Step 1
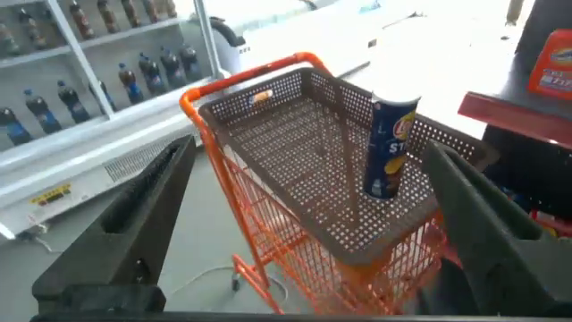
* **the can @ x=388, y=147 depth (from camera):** 0.45 m
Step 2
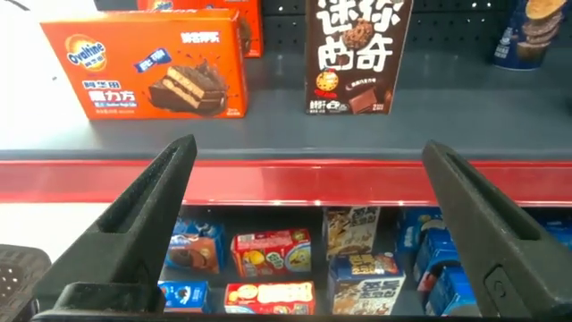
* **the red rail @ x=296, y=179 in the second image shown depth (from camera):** 0.26 m
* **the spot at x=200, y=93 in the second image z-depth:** 0.29 m
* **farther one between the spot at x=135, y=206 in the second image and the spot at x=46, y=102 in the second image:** the spot at x=46, y=102 in the second image
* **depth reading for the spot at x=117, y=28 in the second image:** 0.26 m
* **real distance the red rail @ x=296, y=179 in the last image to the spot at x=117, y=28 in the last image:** 0.21 m
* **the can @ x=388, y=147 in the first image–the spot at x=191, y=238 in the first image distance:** 1.20 m
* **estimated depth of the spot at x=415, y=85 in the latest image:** 0.37 m
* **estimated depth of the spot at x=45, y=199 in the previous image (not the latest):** 1.45 m
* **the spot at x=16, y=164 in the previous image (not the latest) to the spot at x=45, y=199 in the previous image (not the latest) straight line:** 0.21 m
